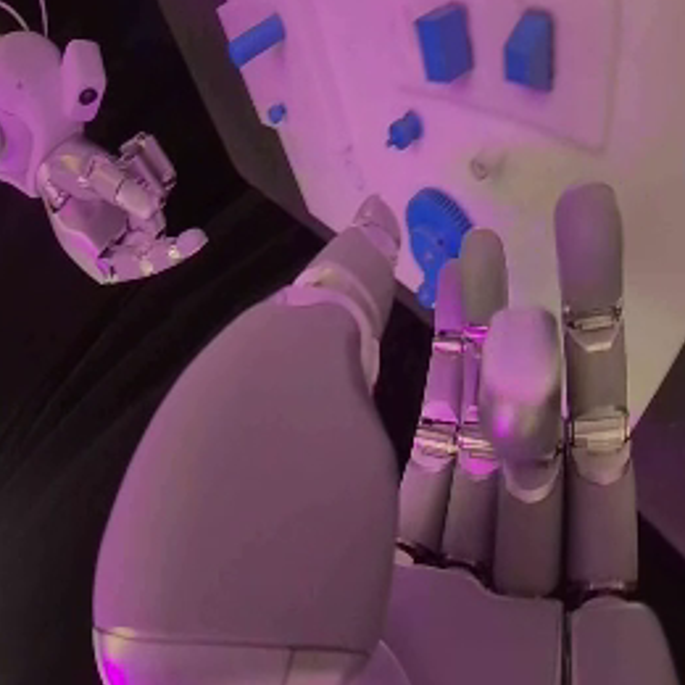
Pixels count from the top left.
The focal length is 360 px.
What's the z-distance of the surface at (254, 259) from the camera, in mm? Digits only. 905
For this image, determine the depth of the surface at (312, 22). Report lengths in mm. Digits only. 193
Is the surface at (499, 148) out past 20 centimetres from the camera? No.
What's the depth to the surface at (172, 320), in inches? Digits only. 36.7
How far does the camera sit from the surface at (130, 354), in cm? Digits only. 95.1
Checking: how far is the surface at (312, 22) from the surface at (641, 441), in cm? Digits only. 29.0
